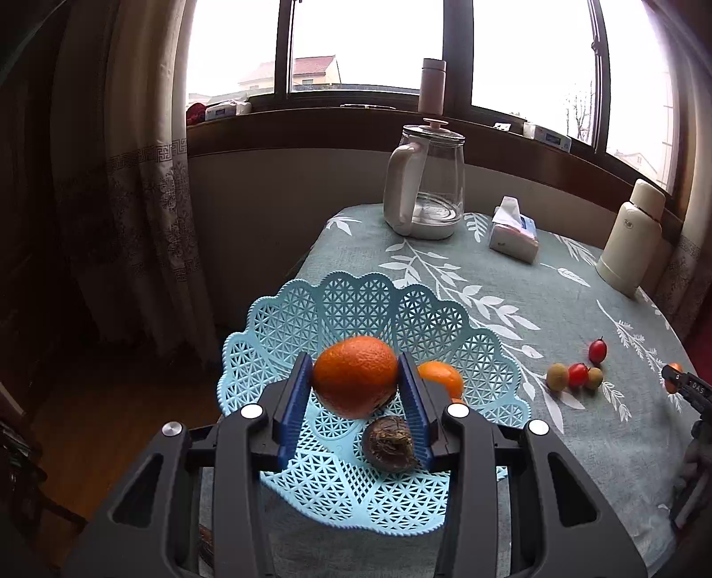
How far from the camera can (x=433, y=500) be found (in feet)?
0.399

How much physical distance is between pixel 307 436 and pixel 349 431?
3.1cm

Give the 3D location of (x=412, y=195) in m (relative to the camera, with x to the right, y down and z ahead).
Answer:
(0.095, -0.153, 0.414)

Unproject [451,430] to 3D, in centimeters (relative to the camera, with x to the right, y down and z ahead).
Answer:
(2.9, 4.1, 7.0)

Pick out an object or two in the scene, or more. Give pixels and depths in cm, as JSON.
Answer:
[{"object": "basket", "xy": [312, 320], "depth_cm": 23.7}, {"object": "orange", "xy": [354, 376], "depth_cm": 10.4}, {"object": "dark fruit", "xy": [392, 445], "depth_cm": 15.5}]

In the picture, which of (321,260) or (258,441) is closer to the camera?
(258,441)

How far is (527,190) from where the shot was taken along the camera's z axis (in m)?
0.603

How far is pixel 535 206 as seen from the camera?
620 millimetres

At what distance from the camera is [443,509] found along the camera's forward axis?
109 millimetres

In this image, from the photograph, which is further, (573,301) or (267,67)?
(267,67)

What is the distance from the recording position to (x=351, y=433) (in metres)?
0.180

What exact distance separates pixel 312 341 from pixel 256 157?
68.0cm

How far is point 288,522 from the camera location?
12.5 cm

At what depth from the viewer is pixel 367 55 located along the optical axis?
1.980ft

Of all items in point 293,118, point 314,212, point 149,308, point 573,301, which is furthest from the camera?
point 149,308

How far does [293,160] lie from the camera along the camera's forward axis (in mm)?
686

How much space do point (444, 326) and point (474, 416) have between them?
0.181 m

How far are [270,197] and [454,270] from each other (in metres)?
0.603
